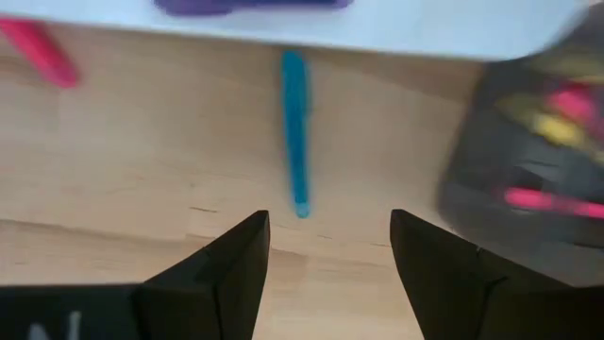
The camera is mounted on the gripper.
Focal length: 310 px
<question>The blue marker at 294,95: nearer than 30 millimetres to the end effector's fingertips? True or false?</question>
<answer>false</answer>
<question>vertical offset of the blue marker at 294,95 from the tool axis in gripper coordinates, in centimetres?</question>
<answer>Go 3.9 centimetres up.</answer>
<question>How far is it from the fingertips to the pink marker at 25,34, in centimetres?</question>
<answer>15.1 centimetres in a straight line.</answer>
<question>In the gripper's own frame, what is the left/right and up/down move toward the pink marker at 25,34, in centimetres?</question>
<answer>It's 12.8 centimetres left and 6.7 centimetres up in the gripper's frame.</answer>
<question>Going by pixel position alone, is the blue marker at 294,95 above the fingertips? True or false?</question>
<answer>True.</answer>
